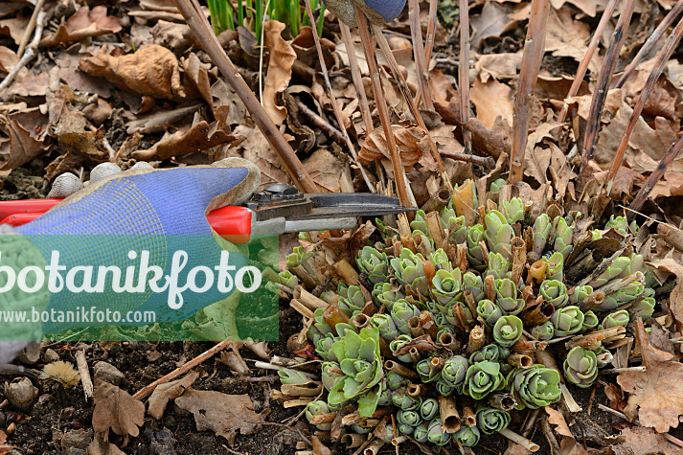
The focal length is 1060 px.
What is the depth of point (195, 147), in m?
0.612
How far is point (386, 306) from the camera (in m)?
0.534
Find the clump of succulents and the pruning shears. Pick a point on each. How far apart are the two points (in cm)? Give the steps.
Clump of succulents: at (474, 318), depth ≈ 52.7 cm
Pruning shears: at (236, 218), depth ≈ 47.9 cm
Difference across the image ≈ 12.4 cm
Depth difference = 52.7 − 47.9 = 4.8 cm
Total distance = √(difference across the image² + depth difference²) = √(12.4² + 4.8²) = 13.3 cm
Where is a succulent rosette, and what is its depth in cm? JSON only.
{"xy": [357, 370], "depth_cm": 50.3}
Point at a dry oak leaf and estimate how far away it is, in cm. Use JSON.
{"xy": [142, 72], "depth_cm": 64.3}
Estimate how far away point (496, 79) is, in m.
0.681
